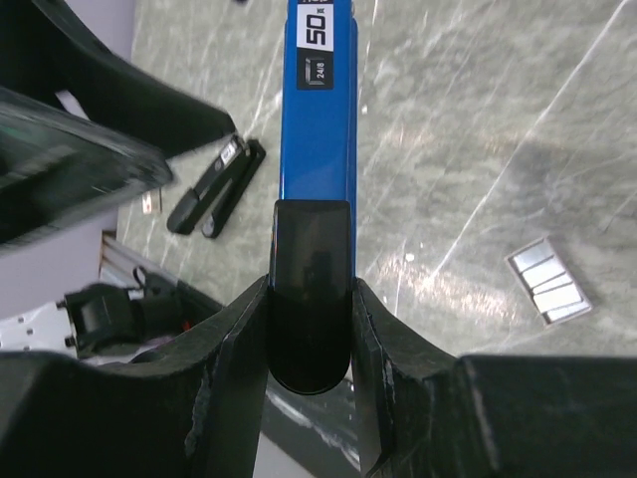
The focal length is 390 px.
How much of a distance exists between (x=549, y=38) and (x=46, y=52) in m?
0.302

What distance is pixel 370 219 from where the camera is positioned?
0.361 metres

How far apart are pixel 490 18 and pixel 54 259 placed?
0.760 meters

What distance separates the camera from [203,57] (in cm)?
52.9

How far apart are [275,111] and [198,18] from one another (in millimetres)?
220

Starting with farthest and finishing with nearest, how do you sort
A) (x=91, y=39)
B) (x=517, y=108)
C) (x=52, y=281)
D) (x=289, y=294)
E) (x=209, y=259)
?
1. (x=52, y=281)
2. (x=209, y=259)
3. (x=517, y=108)
4. (x=91, y=39)
5. (x=289, y=294)

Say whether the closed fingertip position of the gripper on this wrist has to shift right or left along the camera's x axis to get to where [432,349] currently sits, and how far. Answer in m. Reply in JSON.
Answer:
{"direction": "right", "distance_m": 0.027}

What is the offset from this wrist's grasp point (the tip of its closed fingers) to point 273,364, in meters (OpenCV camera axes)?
(-0.012, 0.023, -0.021)

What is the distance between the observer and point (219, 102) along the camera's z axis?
507mm

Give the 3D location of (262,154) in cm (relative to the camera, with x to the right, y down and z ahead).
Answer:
(-7.3, -9.4, 45.1)

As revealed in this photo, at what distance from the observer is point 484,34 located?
0.292 meters

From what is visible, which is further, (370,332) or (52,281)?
(52,281)

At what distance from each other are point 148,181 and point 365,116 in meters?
0.259

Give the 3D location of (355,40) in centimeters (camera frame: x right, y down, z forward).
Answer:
(1.1, -7.3, 14.5)

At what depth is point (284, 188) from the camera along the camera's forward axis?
0.433ft

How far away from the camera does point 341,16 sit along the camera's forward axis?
5.60 inches

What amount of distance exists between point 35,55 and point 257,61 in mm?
304

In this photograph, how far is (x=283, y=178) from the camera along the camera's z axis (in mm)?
133

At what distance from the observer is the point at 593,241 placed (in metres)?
0.251

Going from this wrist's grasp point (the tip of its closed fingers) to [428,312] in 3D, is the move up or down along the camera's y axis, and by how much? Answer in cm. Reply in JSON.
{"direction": "down", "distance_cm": 4.4}

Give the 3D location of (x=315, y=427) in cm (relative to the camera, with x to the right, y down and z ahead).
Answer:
(-1.1, 19.9, 40.6)

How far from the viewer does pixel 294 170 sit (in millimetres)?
133

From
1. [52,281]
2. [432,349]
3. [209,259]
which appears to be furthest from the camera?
[52,281]

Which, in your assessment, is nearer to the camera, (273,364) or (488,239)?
(273,364)

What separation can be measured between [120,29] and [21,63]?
24.11 inches

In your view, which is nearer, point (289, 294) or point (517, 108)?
point (289, 294)

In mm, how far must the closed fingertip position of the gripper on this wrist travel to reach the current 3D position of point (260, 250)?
320
